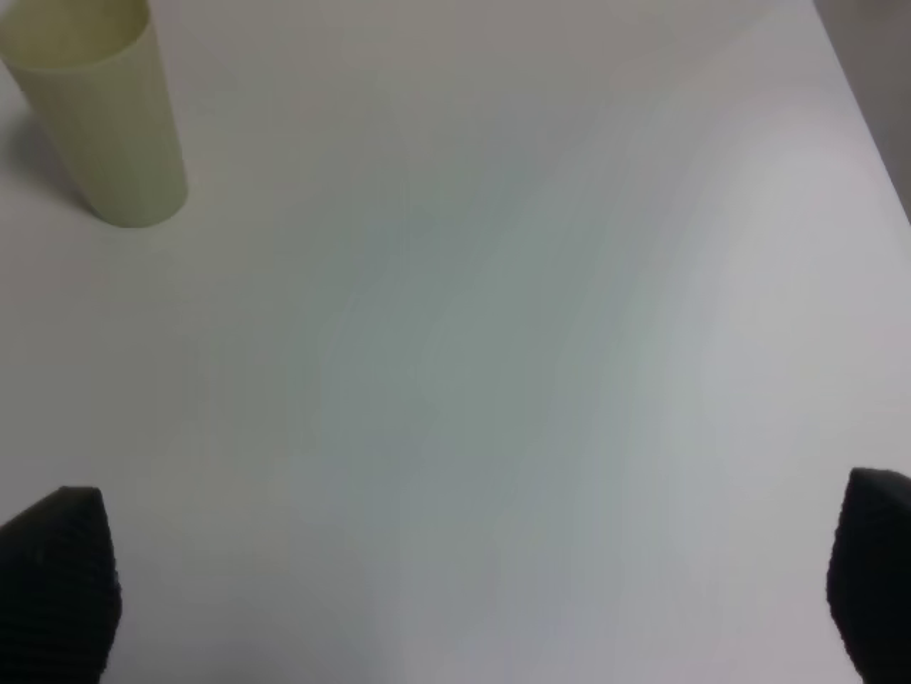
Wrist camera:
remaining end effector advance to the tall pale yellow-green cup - 31 centimeters
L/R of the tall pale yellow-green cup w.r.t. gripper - Left
